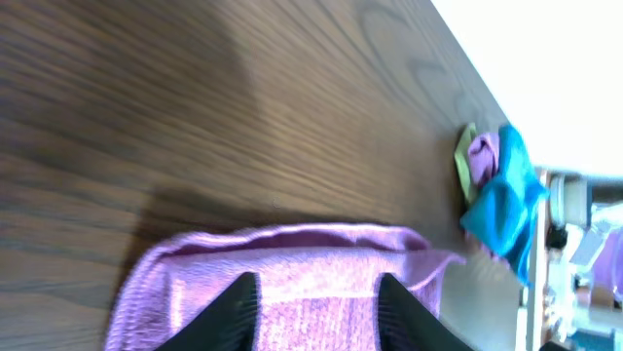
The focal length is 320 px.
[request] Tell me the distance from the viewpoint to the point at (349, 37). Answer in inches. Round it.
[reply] About 11 inches
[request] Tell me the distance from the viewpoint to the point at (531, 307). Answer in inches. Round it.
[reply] About 39 inches
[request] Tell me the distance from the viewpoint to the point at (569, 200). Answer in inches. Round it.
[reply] About 43 inches
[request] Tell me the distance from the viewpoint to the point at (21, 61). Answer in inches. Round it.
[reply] About 5 inches
